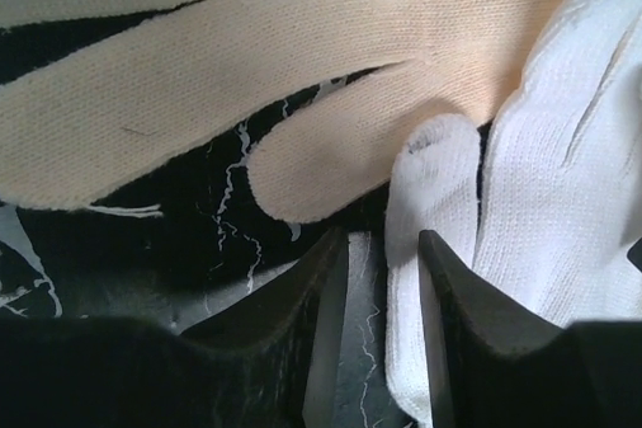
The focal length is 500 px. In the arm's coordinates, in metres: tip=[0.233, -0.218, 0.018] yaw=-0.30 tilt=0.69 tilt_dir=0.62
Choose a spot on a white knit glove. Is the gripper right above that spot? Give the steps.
White knit glove: pixel (641, 57)
Spot straight below the gripper: (381, 238)
Gap right in the image: about 0.084 m
Gap up in the image: about 0.050 m
Image right, in the arm's axes = (cos(yaw), sin(yaw)) = (cos(-0.30), sin(-0.30)) = (0.955, -0.296)
Image up, in the arm's axes = (-sin(yaw), cos(yaw)) = (0.296, 0.955)
Move = gap right * image right + gap up * image up = 0.084 * (0.955, -0.296) + 0.050 * (0.296, 0.955) = (0.095, 0.023) m
Goal = tip + move = (0.233, -0.218) + (0.095, 0.023) = (0.328, -0.195) m
Length of the move = sqrt(0.095^2 + 0.023^2) = 0.098 m
Lined up (within 0.02 m)? 0.098 >= 0.02, so no
